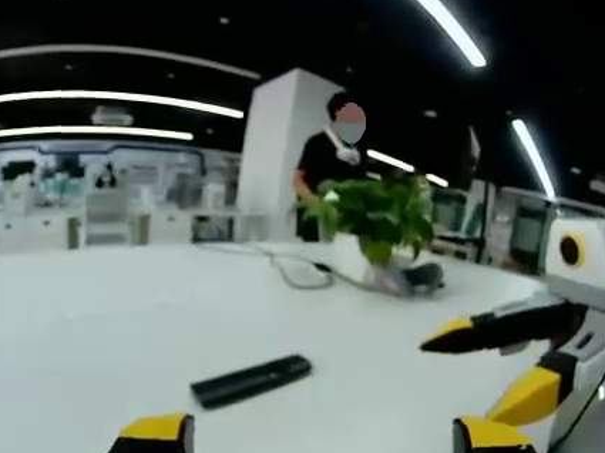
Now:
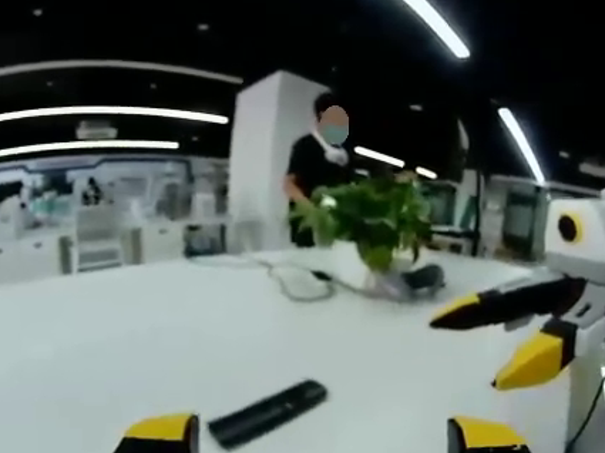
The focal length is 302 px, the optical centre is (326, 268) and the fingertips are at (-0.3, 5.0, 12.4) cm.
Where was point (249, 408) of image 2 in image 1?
[234, 374]
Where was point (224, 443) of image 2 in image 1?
[206, 404]
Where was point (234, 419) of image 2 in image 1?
[218, 383]
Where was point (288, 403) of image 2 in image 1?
[273, 373]
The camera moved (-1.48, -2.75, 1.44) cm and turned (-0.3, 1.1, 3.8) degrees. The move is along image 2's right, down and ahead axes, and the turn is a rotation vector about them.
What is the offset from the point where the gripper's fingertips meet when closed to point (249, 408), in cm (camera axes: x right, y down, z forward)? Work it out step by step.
In image 1: (234, 374)
Lens distortion: too large to triangulate
Estimated depth ≈ 29.6 cm
Right of the camera ≈ -8.4 cm
Down from the camera ≈ 15.2 cm
From the fingertips = (right, down, depth) - fingertips = (-8.4, 15.2, 29.6) - (-0.3, 5.0, 12.4) = (-8.1, 10.2, 17.2) cm
Is that point where the fingertips would close? no
